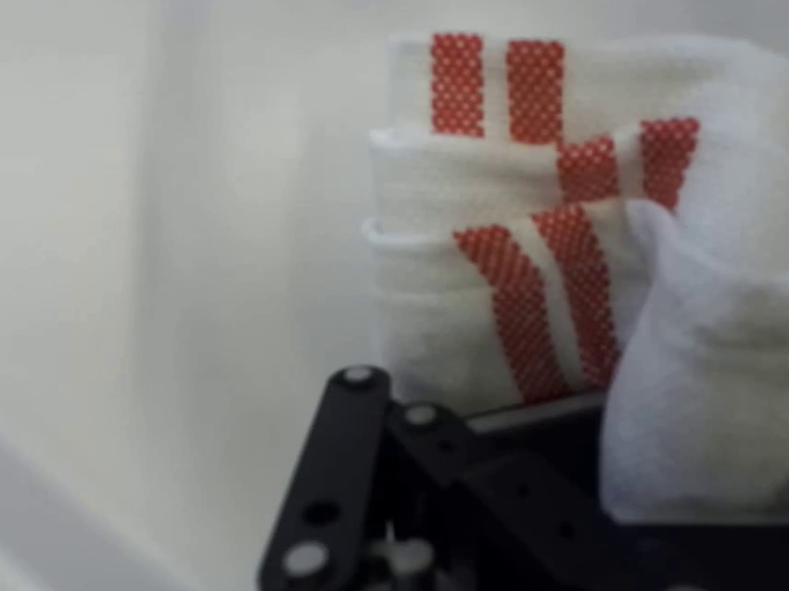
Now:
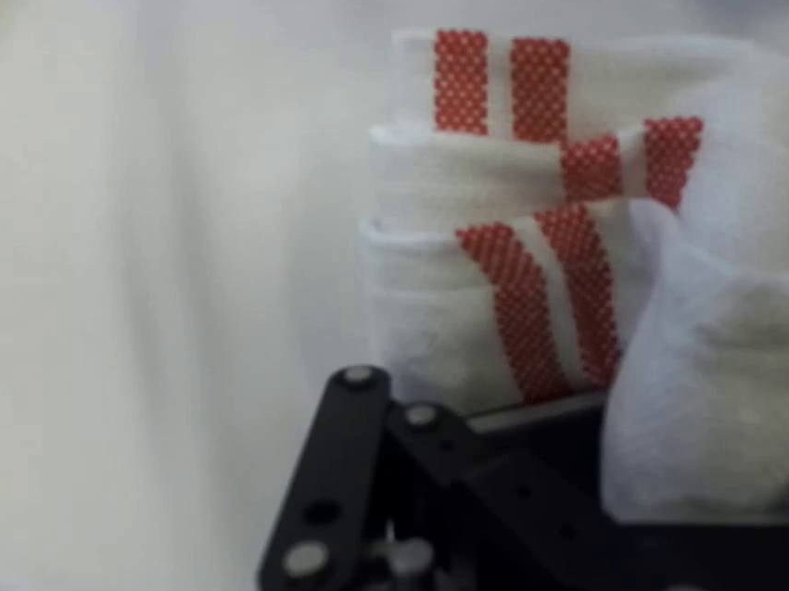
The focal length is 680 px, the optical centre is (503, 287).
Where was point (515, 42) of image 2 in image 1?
moved
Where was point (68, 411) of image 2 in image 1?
[1, 205]
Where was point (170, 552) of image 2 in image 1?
[75, 362]
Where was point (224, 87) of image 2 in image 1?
out of view
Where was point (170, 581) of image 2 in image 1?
[70, 389]
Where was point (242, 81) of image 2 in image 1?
out of view
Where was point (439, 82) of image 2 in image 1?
moved
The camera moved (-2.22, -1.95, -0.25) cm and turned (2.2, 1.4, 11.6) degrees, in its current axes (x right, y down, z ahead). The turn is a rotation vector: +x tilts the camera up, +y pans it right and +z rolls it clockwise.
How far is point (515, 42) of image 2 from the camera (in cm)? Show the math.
Same point in image 1: it moved, so can't triangulate
Depth ≈ 12.2 cm
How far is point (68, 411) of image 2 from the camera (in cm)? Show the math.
Same point in image 1: (1, 205)
Lens distortion: small
Without the rotation = (1, 205) rotated by (-2.2, -1.4, -11.6) degrees = (-28, 336)
Shift in x = -28 − 68 = -96 px
Pixels from centre = -28 − 503 = -531 px
Depth = (focal length × move right − pixels from centre × move ahead) / shift = (680 × (-2.22) − (-531) × (-0.25)) / (-96) = (-1509.6 − 132.75) / (-96) = -1642.35 / (-96) = 17.1 cm
